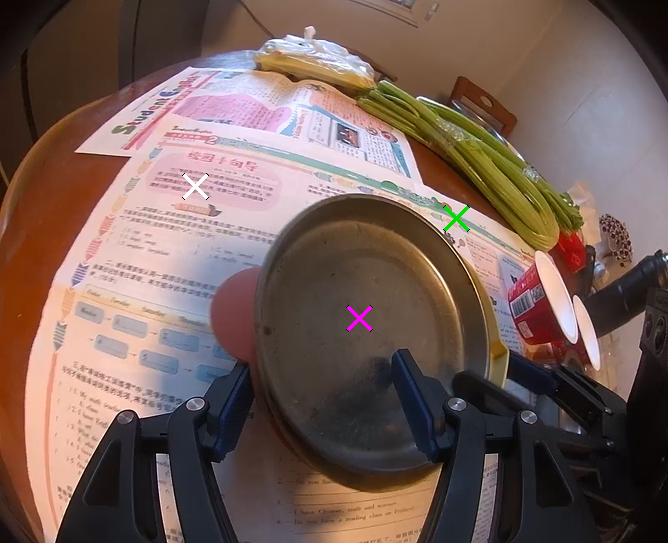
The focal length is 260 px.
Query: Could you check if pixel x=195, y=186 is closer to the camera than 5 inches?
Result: No
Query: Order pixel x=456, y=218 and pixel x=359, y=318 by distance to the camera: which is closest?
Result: In the comparison between pixel x=456, y=218 and pixel x=359, y=318, the closer to the camera is pixel x=359, y=318.
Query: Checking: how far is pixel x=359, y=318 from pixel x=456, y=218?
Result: The straight-line distance between pixel x=359, y=318 and pixel x=456, y=218 is 8.1 inches.
